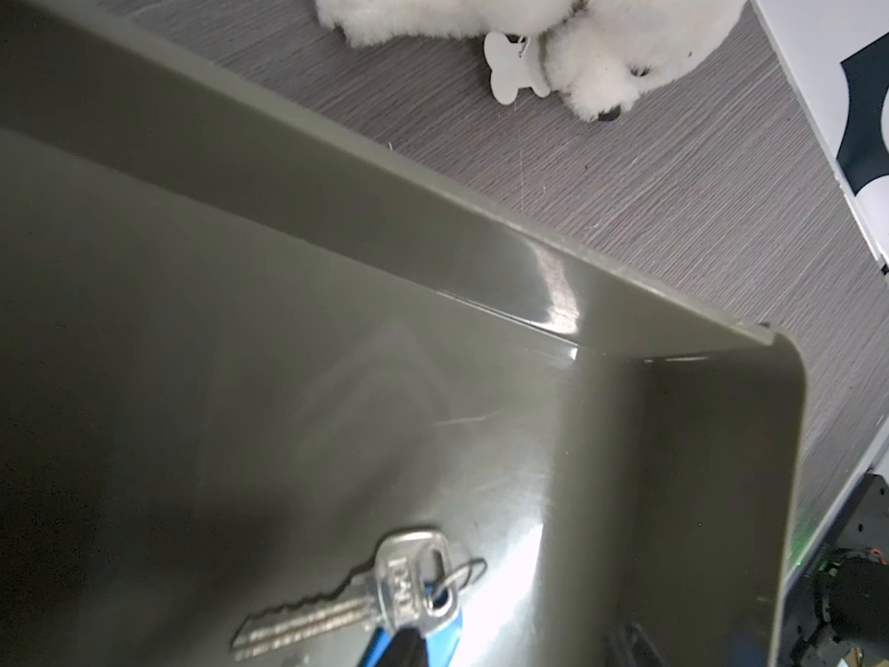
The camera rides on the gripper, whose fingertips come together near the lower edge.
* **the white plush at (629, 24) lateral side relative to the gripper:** Right.
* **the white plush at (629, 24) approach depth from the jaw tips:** 9.5 in.
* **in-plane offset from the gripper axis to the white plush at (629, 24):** 2.4 in right, then 5.1 in up.
